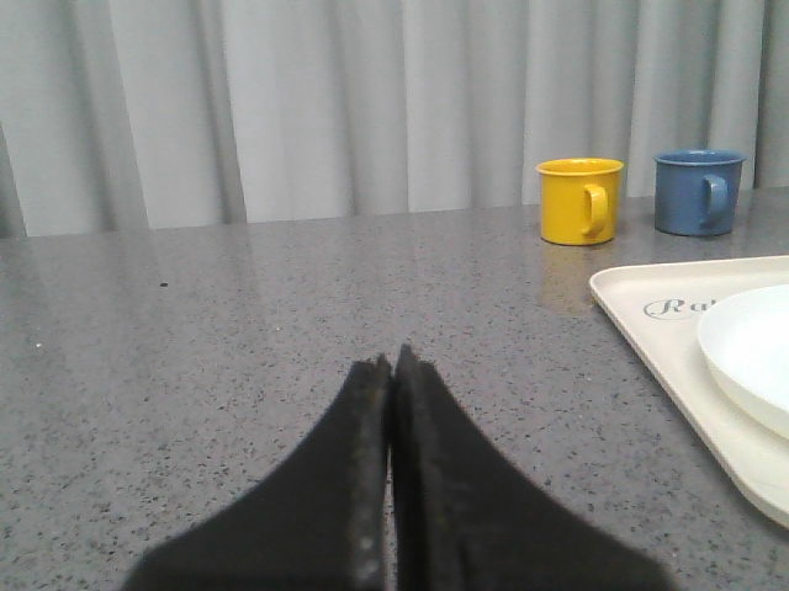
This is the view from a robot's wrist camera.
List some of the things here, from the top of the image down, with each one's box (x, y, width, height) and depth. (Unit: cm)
- blue mug: [655, 149, 91, 87]; 53.4 cm
- yellow mug: [536, 158, 88, 87]; 53.1 cm
- beige tray: [589, 256, 200, 271]; 40.4 cm
- white plate: [698, 284, 91, 154]; 34.3 cm

